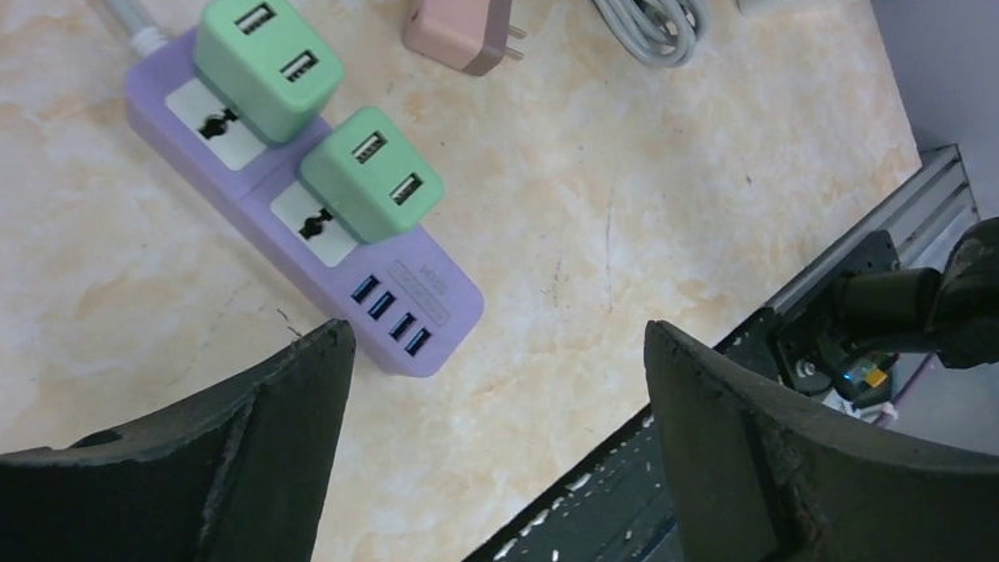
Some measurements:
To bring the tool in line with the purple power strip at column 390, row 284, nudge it left.
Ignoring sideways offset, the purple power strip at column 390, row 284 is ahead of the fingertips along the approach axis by 58 millimetres.
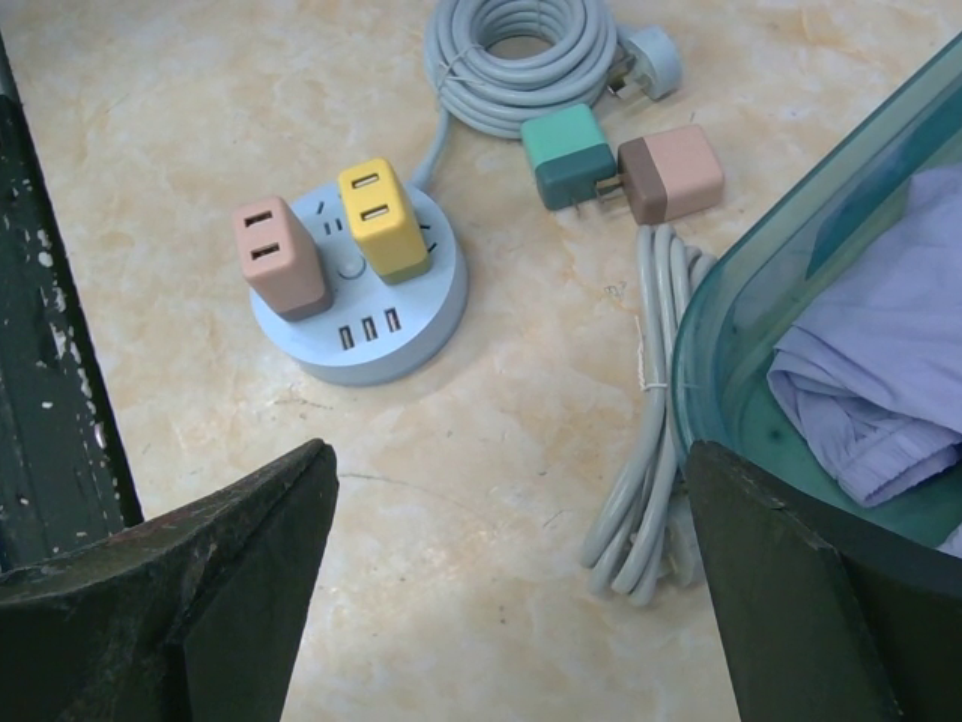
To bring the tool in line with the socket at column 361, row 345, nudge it left.
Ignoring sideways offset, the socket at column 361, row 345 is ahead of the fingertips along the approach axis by 128 millimetres.
